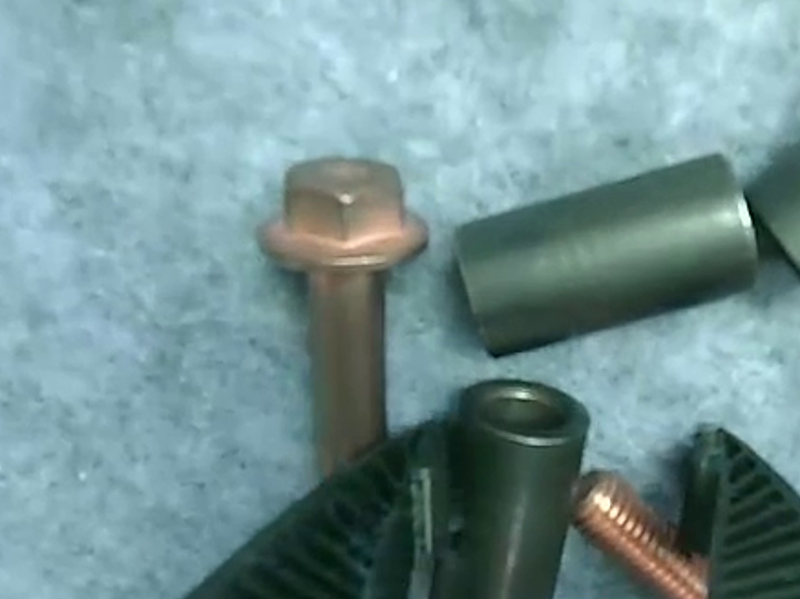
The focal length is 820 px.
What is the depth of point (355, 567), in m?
0.093
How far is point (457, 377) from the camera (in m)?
0.116
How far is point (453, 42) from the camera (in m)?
0.101
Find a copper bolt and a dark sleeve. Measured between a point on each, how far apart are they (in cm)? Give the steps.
Copper bolt: at (342, 313), depth ≈ 10.2 cm
Dark sleeve: at (501, 515), depth ≈ 10.4 cm
Offset in the image plane ≈ 3.2 cm
Depth offset = 10.4 - 10.2 = 0.2 cm
Distance = √(offset in the image plane² + depth offset²) = √(3.2² + 0.2²) = 3.2 cm
